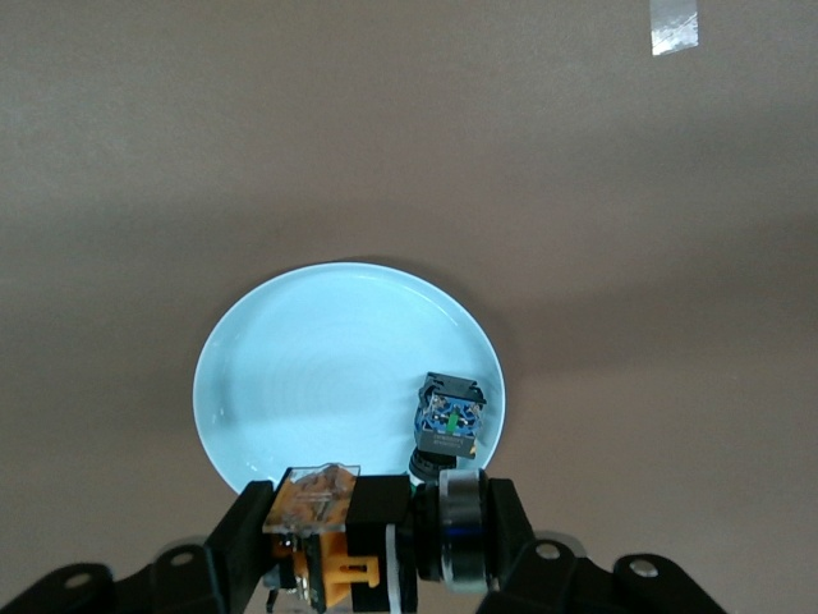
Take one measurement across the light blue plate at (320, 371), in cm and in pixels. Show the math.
Physical span: about 17.8 cm
Opposite edges: (194, 383), (498, 362)
Span in the image = sqrt((498 - 194)^2 + (383 - 362)^2) = 305 px
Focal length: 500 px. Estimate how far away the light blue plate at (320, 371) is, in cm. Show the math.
Distance = focal length * physical span / span in the image = 500 * 17.8 / 305 = 29.2 cm
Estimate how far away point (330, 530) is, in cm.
12.9
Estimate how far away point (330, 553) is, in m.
0.13
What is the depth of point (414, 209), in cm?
27.7
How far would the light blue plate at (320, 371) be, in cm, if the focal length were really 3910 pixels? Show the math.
Distance = focal length * physical span / span in the image = 3910 * 17.8 / 305 = 228.2 cm
